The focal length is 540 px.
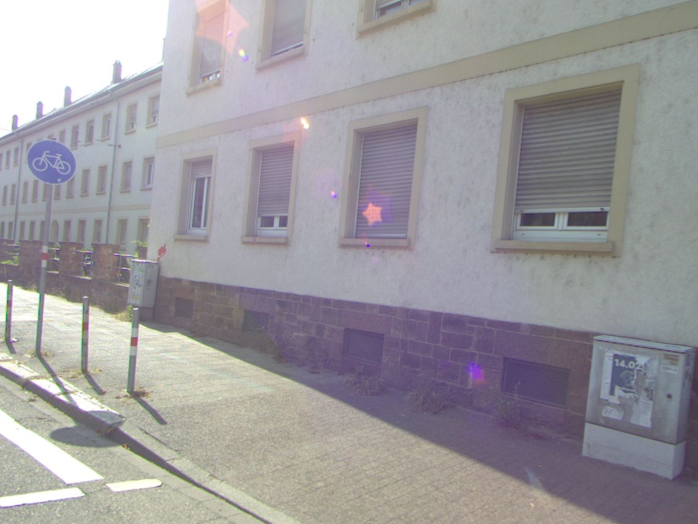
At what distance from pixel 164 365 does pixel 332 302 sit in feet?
8.07

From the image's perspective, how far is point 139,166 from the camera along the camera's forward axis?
2936cm

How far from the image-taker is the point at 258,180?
398 inches

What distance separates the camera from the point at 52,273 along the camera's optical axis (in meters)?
17.9

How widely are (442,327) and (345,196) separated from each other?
2613mm

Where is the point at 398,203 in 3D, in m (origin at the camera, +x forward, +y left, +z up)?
(7.57, -0.70, 0.78)

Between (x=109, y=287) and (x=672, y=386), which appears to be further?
(x=109, y=287)

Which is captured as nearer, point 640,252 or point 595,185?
point 640,252

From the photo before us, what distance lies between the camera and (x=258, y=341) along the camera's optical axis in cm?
939

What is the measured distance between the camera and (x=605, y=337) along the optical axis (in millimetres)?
4945

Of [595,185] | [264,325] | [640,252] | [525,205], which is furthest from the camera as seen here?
[264,325]

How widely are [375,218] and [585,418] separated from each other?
3.96 meters

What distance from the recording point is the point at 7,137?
160ft

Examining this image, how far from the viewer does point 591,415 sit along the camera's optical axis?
15.4 ft

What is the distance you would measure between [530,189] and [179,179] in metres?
8.42

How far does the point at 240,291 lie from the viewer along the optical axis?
9.95m

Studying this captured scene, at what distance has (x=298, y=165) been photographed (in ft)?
29.7

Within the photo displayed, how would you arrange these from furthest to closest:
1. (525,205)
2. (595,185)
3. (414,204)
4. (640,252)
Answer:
(414,204)
(525,205)
(595,185)
(640,252)

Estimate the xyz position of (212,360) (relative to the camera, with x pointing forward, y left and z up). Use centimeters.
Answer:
(832, 205, -144)

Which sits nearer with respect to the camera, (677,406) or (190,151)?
(677,406)

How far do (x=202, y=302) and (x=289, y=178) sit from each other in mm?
3216

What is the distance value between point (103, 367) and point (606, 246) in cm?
627

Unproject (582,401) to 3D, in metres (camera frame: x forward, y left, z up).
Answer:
(5.13, -2.35, -1.34)
